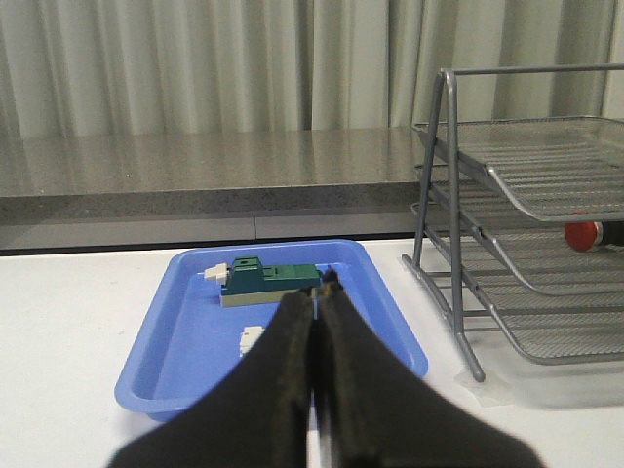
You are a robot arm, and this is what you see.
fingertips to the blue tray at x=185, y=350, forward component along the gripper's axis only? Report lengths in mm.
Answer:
306mm
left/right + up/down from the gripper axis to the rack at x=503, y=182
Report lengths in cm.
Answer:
Right: 15.9cm and down: 4.1cm
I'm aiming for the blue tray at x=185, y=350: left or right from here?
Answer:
Left
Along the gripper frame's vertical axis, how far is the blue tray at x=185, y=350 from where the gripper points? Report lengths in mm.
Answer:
Down: 223mm
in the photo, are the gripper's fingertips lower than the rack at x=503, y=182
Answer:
Yes
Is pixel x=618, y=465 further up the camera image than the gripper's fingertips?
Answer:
No
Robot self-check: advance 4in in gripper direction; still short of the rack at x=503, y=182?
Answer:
Yes
